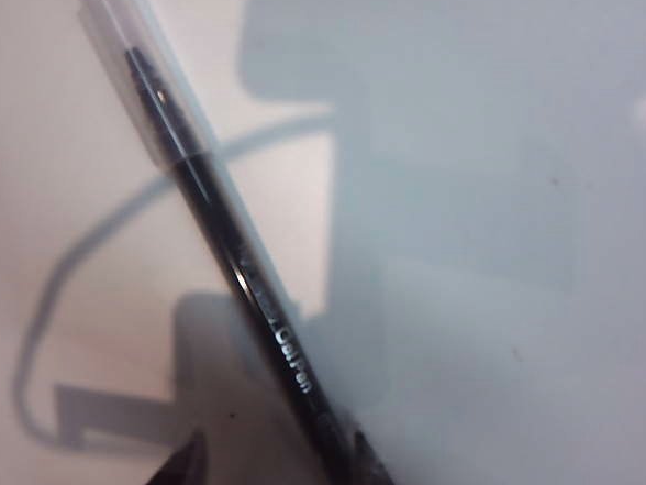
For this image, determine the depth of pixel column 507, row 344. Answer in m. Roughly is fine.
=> 0.10 m.
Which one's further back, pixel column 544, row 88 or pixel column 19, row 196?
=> Pixel column 19, row 196.
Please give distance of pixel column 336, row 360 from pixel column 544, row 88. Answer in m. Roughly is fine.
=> 0.07 m.
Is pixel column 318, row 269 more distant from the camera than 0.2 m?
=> No.
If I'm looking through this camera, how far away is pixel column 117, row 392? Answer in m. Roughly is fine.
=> 0.12 m.
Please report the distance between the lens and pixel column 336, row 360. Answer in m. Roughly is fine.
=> 0.11 m.
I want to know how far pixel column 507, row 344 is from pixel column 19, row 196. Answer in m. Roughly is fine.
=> 0.11 m.
